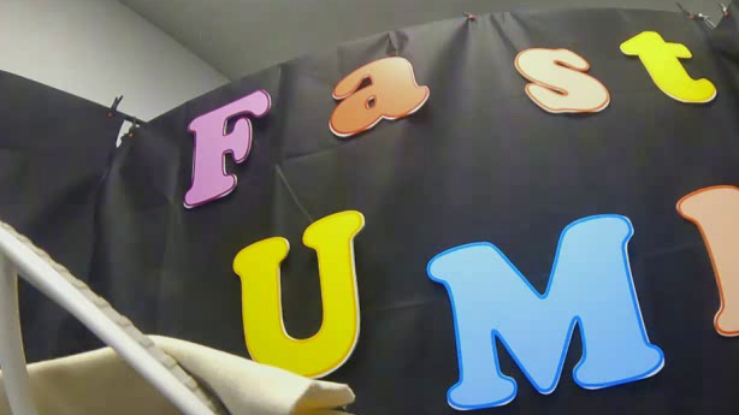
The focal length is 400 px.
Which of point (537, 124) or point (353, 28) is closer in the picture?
point (537, 124)

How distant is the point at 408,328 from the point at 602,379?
323mm

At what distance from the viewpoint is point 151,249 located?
828mm

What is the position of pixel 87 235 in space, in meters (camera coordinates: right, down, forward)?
(-0.829, 0.039, 0.904)

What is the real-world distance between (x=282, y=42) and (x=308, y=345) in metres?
2.102

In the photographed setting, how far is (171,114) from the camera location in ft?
3.522

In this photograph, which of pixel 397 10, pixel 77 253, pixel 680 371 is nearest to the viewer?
pixel 680 371

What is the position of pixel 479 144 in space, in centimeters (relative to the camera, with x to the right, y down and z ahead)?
(20.1, -13.8, 69.0)

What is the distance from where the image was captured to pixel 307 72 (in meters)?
0.968

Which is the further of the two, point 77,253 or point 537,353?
point 77,253

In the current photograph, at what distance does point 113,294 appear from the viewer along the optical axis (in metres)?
0.781

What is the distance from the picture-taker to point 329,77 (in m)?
0.930

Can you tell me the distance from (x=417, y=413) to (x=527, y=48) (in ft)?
2.950

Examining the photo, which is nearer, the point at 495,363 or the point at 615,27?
the point at 495,363

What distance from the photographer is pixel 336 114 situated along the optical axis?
85.0 cm

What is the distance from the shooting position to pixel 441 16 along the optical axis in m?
1.948

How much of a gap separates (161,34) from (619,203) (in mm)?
2390

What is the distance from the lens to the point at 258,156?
866 mm

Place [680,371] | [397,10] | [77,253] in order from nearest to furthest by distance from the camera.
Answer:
[680,371] < [77,253] < [397,10]

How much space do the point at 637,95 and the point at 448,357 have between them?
0.710 metres

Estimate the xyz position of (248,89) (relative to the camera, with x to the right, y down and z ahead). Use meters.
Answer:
(-0.338, -0.388, 1.002)

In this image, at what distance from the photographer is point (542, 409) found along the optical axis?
45.2 centimetres

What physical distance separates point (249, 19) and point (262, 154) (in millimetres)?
1570
